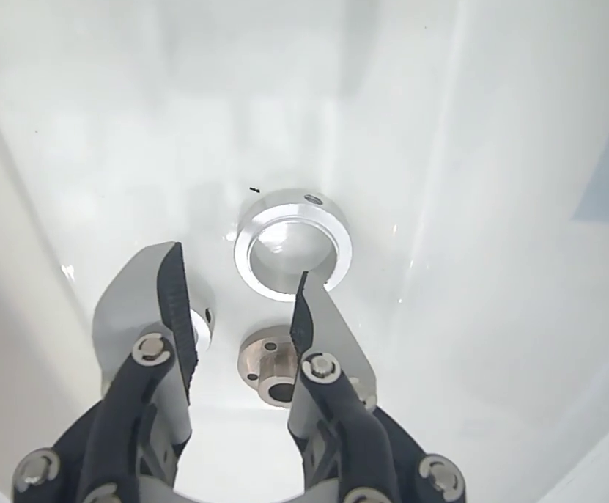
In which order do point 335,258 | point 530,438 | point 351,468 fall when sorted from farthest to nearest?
point 530,438 > point 335,258 > point 351,468

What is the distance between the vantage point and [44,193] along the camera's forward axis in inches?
5.59

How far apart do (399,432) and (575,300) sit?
6.24 inches

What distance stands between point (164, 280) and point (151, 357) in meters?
0.027

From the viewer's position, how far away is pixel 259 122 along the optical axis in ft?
0.440

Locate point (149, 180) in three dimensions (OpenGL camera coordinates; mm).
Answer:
(-65, 31, -142)

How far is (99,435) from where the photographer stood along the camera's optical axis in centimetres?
6.2

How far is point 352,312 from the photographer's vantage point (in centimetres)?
18.8

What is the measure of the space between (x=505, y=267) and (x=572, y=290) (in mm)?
41

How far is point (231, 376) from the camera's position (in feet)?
0.697

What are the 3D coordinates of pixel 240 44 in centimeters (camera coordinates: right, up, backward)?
(-2.2, 7.0, -12.0)

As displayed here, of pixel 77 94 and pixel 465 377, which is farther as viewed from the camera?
pixel 465 377

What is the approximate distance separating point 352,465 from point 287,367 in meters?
0.118

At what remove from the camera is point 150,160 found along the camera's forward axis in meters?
0.138

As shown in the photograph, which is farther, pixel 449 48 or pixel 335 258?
pixel 335 258

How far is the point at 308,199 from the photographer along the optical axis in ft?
0.477

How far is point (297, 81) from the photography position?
0.128 metres
